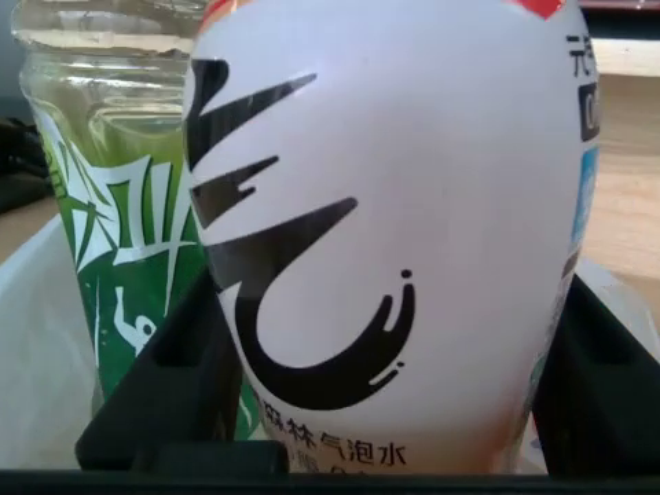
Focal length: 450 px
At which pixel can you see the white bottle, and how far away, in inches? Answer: (388, 248), 2.5 inches
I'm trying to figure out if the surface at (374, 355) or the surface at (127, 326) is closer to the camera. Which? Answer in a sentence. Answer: Between the surface at (127, 326) and the surface at (374, 355), the nearer to the camera turns out to be the surface at (374, 355).
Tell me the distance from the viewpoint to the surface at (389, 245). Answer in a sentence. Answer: The surface at (389, 245) appears at a camera distance of 2.4 inches.
